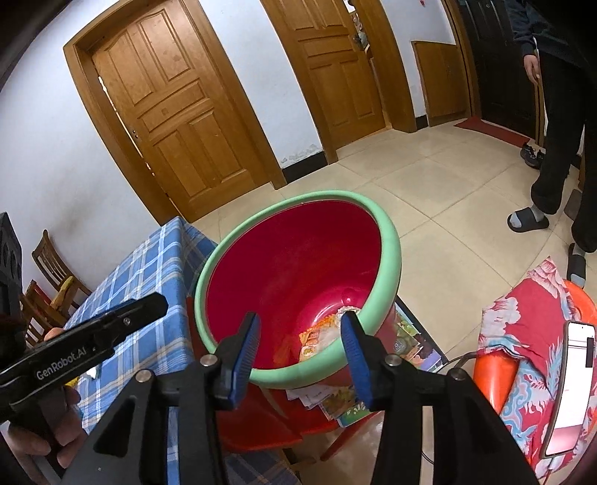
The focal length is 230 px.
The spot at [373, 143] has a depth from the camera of 1.71 metres.
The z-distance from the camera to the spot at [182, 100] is 1.19 metres.
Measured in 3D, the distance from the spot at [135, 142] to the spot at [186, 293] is 1.74 metres.
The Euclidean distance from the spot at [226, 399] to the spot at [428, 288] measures 0.82 metres.
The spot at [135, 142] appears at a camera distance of 1.24 metres.
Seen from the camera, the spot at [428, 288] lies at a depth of 0.72 metres.
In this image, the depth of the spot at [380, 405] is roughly 0.06 metres.
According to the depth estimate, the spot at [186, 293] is 0.27 metres from the camera.
